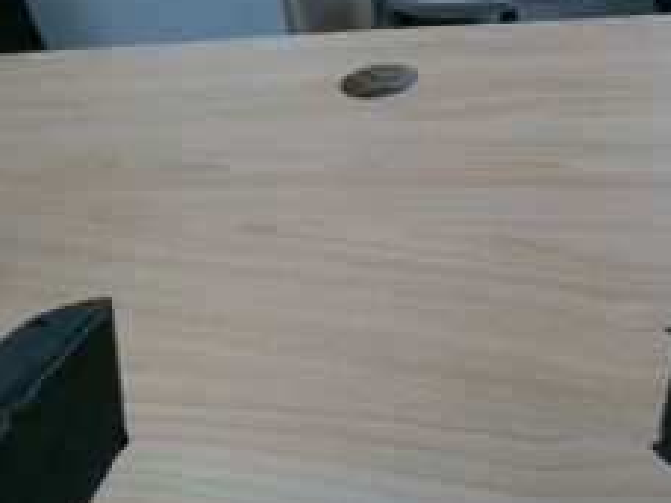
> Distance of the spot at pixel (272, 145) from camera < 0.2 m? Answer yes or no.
no
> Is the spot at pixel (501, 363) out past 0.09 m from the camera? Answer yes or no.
yes
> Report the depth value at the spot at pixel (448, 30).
Approximately 45.2 cm.
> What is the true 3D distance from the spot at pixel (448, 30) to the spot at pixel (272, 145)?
17.0 cm
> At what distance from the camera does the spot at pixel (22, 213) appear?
Looks like 35.6 cm.
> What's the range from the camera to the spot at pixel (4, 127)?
The spot at pixel (4, 127) sits about 45.8 cm away.
